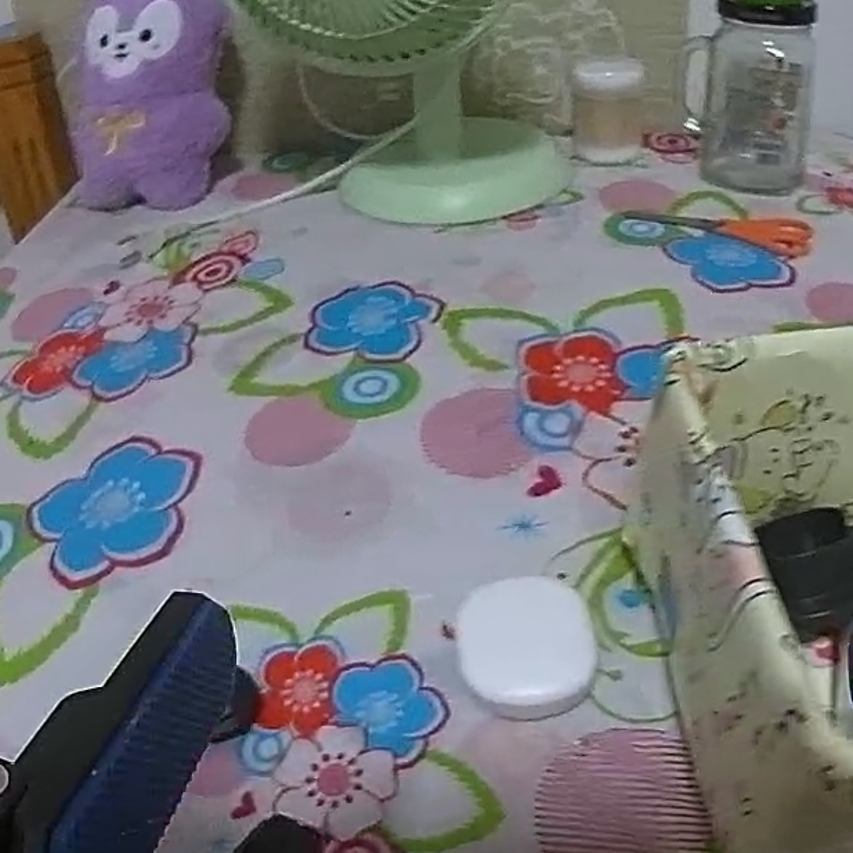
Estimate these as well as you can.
1. Ignoring the half of the frame that the part of the yellow box seen at (837,752) is in, which half remains to look at, left or right?
left
2. If the image were rotated by two quarter turns, would the yellow box seen at (837,752) sit on the right or left?
left
